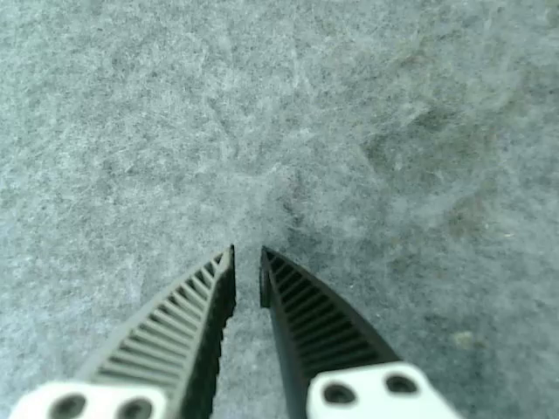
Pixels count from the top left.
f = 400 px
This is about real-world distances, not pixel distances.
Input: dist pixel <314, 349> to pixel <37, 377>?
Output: 10.5 centimetres.
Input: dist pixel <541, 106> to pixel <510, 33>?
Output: 3.0 centimetres.
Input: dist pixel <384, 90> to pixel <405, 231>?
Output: 5.3 centimetres.
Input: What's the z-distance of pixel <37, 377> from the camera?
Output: 13.8 centimetres.
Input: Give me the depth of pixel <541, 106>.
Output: 14.4 centimetres.
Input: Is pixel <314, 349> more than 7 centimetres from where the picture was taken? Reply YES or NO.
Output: YES.
